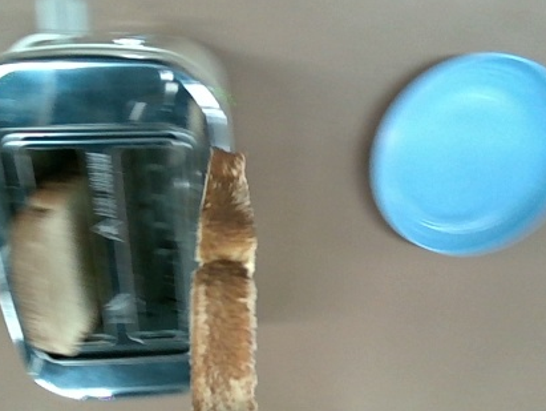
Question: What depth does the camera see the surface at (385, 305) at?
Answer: I'd estimate 579 mm.

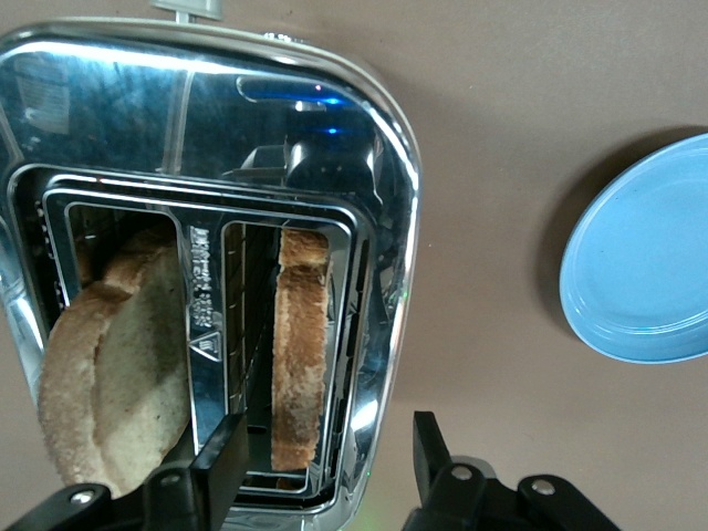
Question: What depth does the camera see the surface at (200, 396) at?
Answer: I'd estimate 179 mm.

